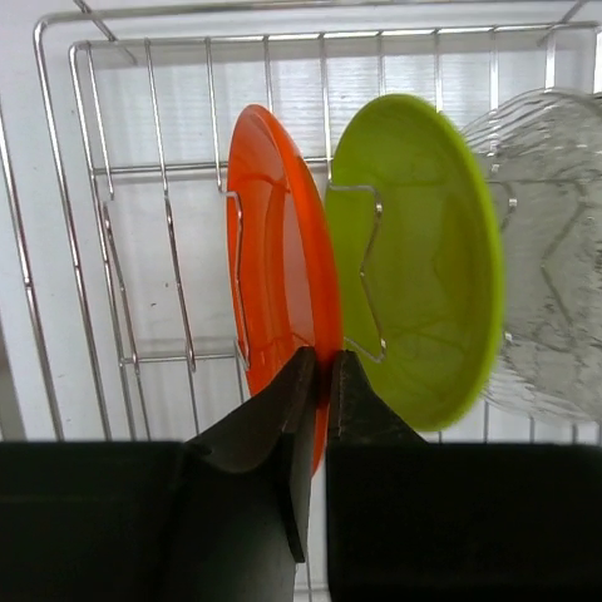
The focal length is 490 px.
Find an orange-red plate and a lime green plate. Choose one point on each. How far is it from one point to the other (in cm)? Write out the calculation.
Orange-red plate: pixel (287, 295), depth ~ 20.1 cm
Lime green plate: pixel (433, 281), depth ~ 19.7 cm
Gap in the image plane ~ 5.9 cm
Depth gap = 20.1 - 19.7 = 0.4 cm
Total distance = sqrt(gap in the image plane**2 + depth gap**2) = sqrt(5.9**2 + 0.4**2) = 5.9 cm
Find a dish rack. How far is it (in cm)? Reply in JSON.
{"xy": [118, 99], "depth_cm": 27.3}
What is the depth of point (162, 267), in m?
0.30
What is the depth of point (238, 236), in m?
0.23
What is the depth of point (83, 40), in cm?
26.3
